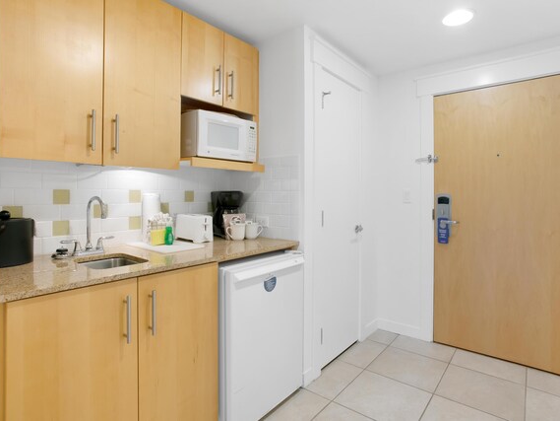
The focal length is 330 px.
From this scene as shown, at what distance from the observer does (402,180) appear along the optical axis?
294cm

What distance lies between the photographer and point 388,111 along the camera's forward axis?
301cm

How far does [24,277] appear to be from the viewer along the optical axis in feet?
4.08

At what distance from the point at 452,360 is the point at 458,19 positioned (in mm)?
2372

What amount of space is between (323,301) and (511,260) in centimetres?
144

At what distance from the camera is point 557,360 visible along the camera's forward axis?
2318 millimetres

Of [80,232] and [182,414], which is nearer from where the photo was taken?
[182,414]

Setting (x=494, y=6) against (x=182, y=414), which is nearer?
(x=182, y=414)

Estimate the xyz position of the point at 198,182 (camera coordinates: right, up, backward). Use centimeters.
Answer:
(-61, 21, -247)

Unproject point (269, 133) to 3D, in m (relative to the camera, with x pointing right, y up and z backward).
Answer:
(-0.08, 0.54, -2.34)

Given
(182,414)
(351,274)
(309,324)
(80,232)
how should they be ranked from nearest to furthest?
(182,414), (80,232), (309,324), (351,274)

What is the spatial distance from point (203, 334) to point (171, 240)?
63cm

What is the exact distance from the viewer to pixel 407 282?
116 inches

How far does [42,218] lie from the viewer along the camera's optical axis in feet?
5.57

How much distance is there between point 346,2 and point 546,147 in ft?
5.62

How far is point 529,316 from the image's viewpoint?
2.42 metres

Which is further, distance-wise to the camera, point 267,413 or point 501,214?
point 501,214

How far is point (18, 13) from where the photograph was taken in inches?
50.8

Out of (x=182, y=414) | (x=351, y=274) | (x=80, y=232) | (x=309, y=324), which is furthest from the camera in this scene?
(x=351, y=274)

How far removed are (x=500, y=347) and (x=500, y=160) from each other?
142cm

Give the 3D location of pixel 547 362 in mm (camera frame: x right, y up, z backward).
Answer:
(1894, -1073, -2355)

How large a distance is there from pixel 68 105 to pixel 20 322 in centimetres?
91

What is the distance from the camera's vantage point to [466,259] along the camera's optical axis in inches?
104
